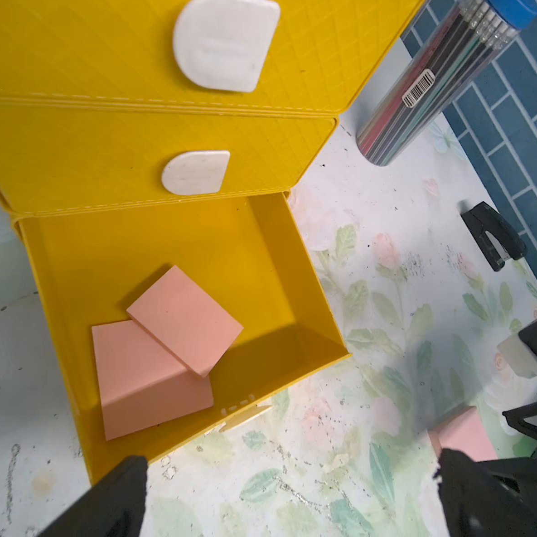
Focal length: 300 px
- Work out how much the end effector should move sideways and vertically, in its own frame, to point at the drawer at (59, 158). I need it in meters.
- To line the gripper up with the drawer at (59, 158) in its own frame, it should move 0.107 m to the left and 0.074 m up.
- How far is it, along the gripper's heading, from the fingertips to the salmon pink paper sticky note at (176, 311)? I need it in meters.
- 0.150 m along the approach axis.
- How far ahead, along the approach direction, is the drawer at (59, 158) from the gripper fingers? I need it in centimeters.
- About 8.7 cm along the axis.
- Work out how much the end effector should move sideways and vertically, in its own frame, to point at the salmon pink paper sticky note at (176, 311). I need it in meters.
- Move 0.094 m to the left and 0.042 m down.
